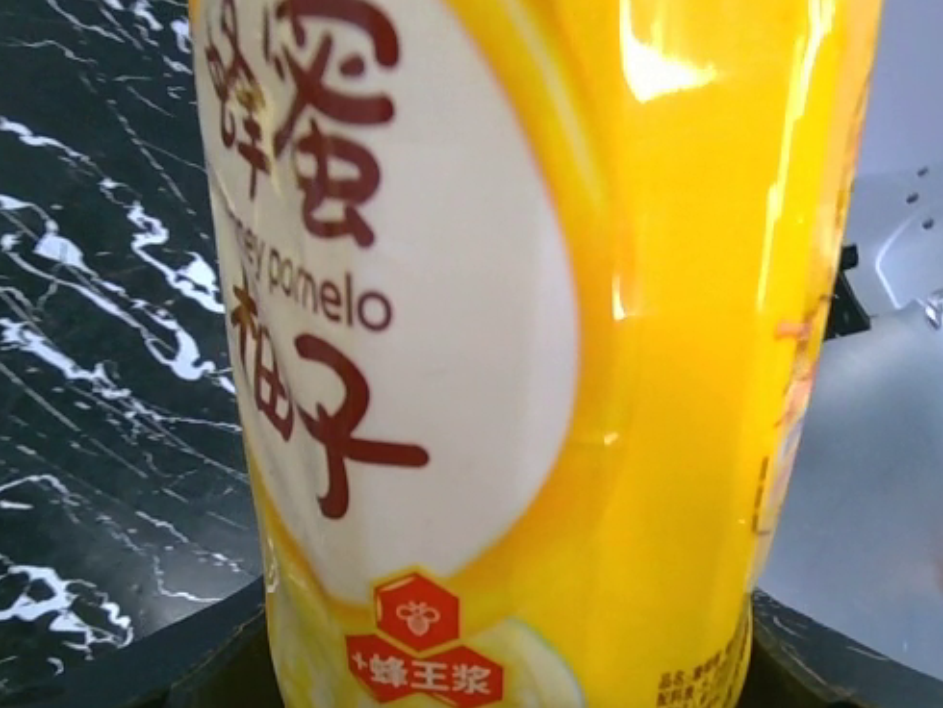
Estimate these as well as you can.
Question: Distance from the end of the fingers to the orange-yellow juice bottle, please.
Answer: 10.2 cm.

